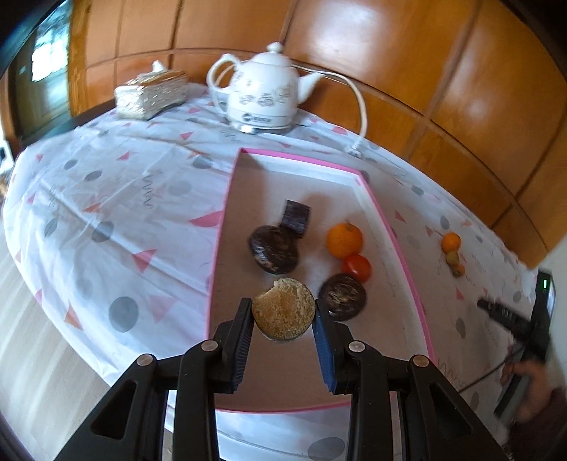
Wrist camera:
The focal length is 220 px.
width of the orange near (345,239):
1.5 in
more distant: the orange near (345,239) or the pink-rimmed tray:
the orange
